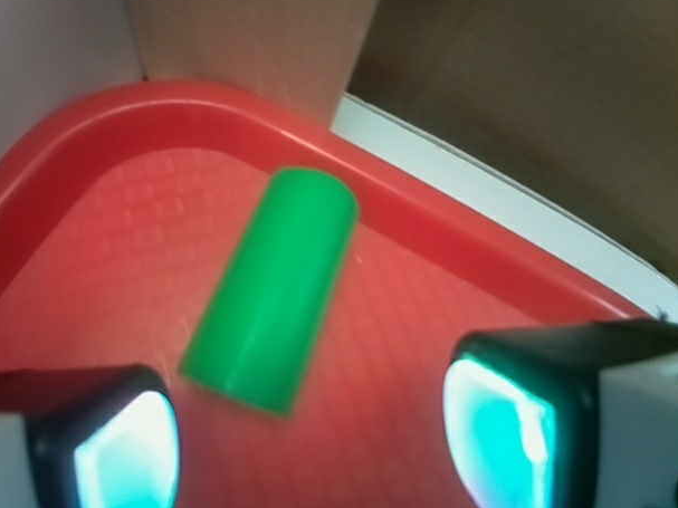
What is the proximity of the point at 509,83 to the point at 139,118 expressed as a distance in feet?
0.479

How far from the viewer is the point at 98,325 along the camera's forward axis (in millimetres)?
115

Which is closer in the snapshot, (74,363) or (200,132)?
(74,363)

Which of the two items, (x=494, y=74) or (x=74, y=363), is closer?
(x=74, y=363)

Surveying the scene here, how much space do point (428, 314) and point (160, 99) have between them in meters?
0.130

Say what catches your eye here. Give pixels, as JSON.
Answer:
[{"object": "green cylinder", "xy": [275, 287]}]

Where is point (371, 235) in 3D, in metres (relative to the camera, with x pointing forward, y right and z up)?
(0.152, 0.013, 0.008)

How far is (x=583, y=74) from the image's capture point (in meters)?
0.135

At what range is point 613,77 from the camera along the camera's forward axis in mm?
131

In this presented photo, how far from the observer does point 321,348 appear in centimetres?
13.3

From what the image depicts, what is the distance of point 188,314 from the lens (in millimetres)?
123

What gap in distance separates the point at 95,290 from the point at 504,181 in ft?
0.605

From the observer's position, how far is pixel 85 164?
0.124 m

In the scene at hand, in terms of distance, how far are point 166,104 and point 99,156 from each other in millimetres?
32

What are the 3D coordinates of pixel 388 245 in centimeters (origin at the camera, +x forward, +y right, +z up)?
(15.3, 2.0, 0.4)

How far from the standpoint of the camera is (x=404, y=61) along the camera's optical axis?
0.158m

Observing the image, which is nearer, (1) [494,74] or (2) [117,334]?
(2) [117,334]

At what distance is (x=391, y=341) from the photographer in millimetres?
141
